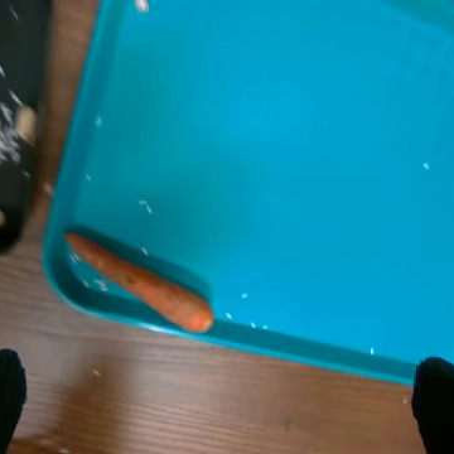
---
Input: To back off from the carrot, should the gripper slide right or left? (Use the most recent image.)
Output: right
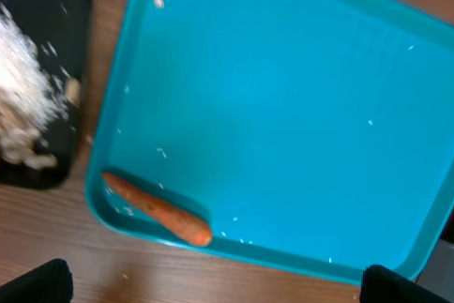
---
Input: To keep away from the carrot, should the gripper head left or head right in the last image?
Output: right
